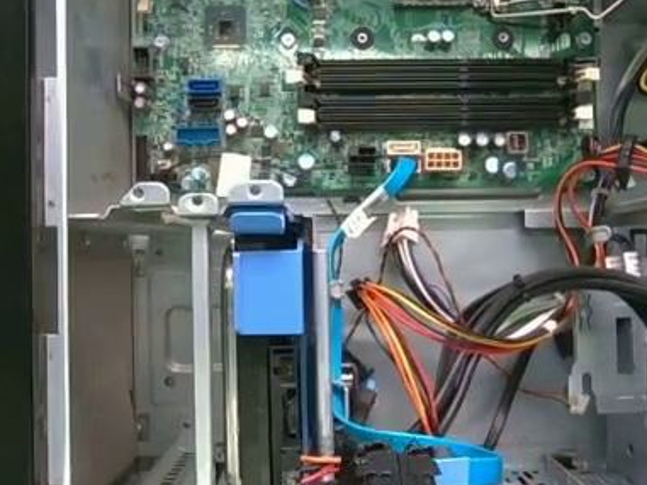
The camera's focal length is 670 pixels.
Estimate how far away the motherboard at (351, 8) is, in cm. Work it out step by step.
Real span ≈ 24.1 cm
Endpoints: (133, 8), (600, 8)
Apparent span = 600 − 133 = 467 px
Depth = focal length × real span / apparent span = 670 × 24.1 / 467 = 34.6 cm
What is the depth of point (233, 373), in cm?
21.2
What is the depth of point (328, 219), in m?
0.355
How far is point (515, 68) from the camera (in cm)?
34.9
